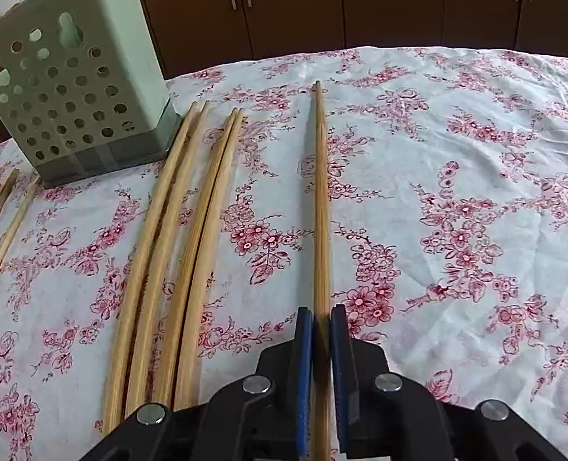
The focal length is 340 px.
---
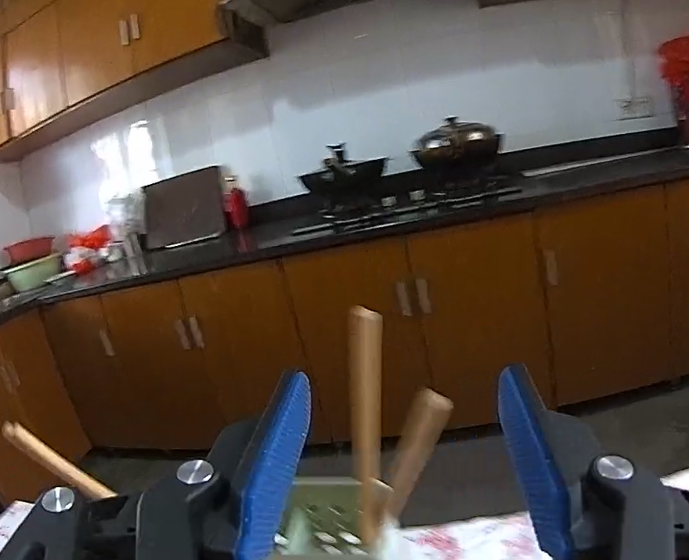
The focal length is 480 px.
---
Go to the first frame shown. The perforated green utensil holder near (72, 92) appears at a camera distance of 17.1 centimeters.
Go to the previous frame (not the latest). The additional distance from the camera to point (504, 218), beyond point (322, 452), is 4.7 centimeters.
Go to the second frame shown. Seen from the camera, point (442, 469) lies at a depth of 133.9 centimeters.
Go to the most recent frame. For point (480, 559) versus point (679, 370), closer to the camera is point (480, 559).
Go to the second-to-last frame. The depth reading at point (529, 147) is 17.3 centimeters.
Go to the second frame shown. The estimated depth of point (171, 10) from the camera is 144.2 centimeters.
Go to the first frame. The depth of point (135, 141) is 20.6 centimeters.
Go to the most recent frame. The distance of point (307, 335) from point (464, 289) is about 48.2 centimeters.
